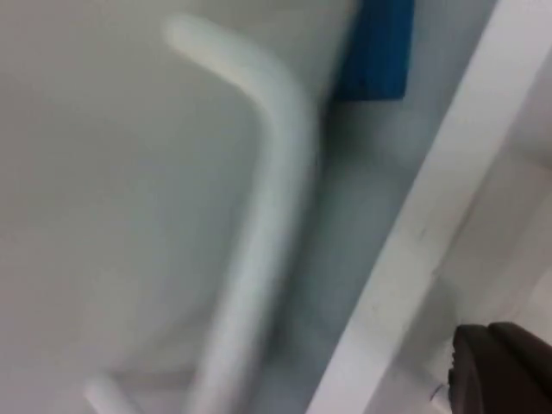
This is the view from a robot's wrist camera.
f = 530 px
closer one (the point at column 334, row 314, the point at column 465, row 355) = The point at column 465, row 355.
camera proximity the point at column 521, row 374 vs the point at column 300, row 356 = The point at column 521, row 374.
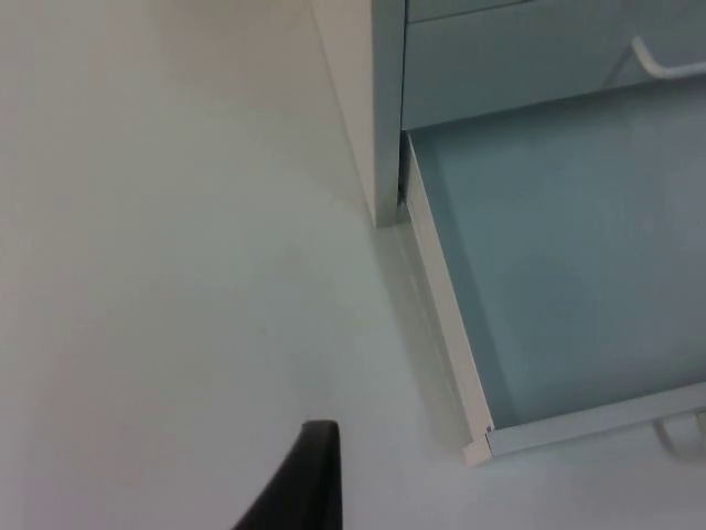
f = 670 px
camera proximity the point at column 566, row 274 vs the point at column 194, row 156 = The point at column 566, row 274.
